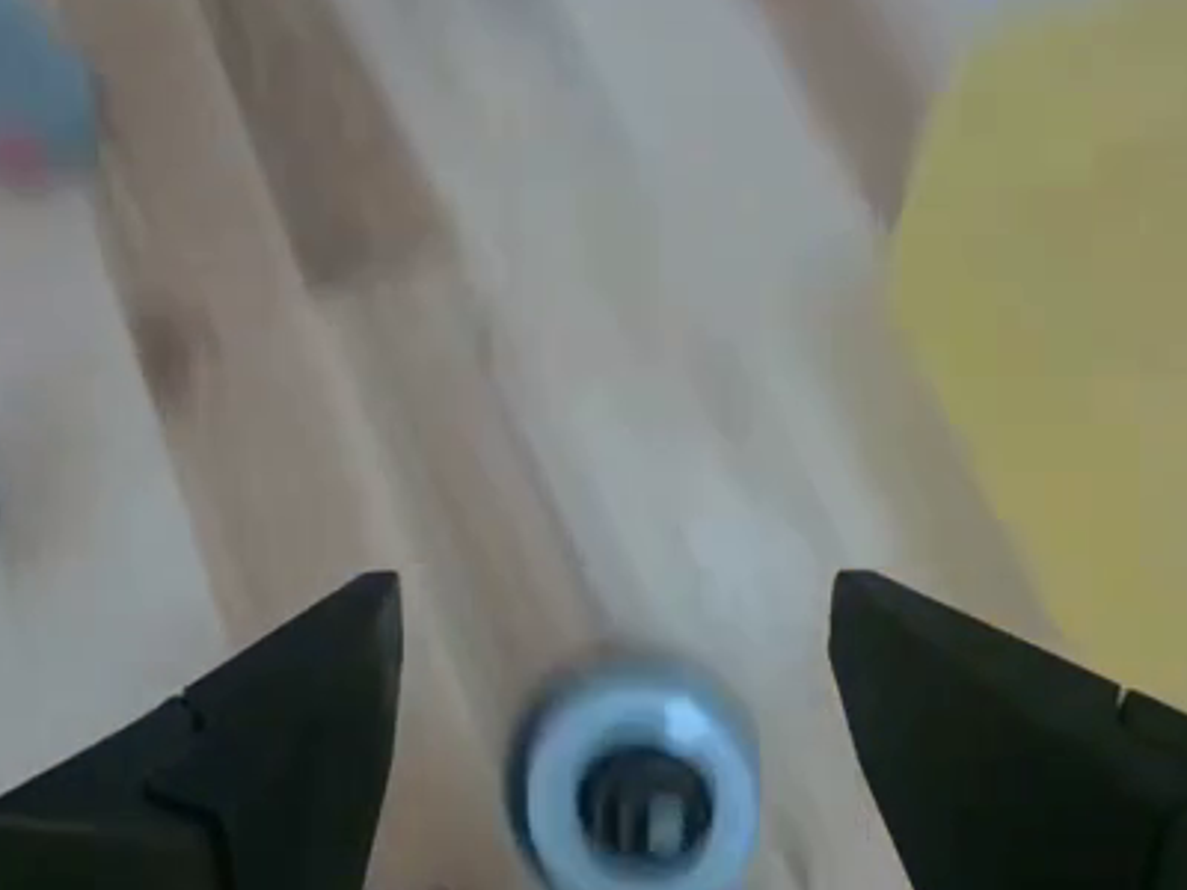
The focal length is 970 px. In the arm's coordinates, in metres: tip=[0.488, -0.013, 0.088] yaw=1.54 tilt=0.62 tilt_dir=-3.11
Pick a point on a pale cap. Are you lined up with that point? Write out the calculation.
Pale cap: at (639, 781)
Where the gripper would land if lowered vertically: (594, 647)
Gap right in the picture ≈ 0.003 m
Gap up in the picture ≈ -0.020 m
Picture right, in the arm's axes = (cos(yaw), sin(yaw)) = (cos(1.54), sin(1.54)) = (0.031, 1.000)
Picture up, in the arm's axes = (-sin(yaw), cos(yaw)) = (-1.000, 0.031)
Move = gap right * picture right + gap up * picture up = 0.003 * (0.031, 1.000) + (-0.020) * (-1.000, 0.031) = (0.020, 0.002) m
New position = tip + move = (0.488, -0.013) + (0.020, 0.002) = (0.508, -0.011) m
Distance to move = sqrt(0.020^2 + 0.002^2) = 0.02010 m
Lined up (within 0.02 m)? 0.02010 >= 0.02, so no
